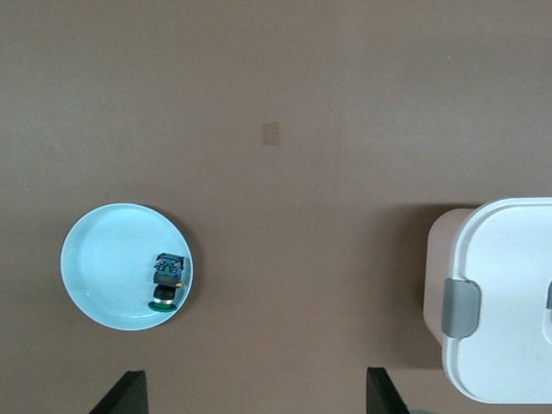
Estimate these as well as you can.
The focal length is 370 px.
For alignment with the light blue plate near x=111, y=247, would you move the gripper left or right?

left

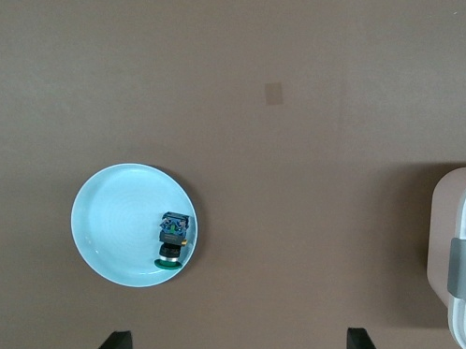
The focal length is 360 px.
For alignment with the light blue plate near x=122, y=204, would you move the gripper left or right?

left

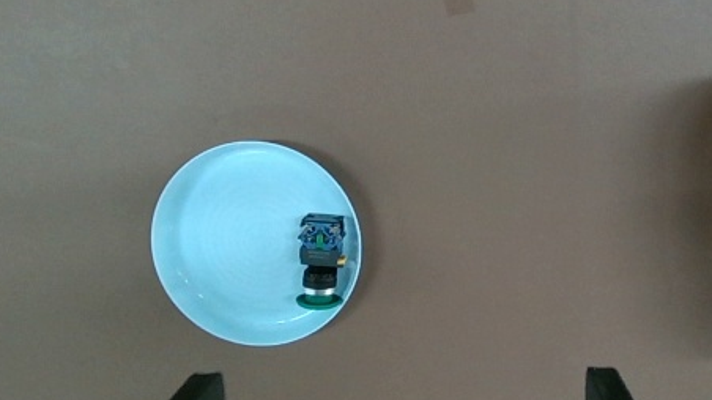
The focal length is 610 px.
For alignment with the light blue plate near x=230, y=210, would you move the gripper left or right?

left

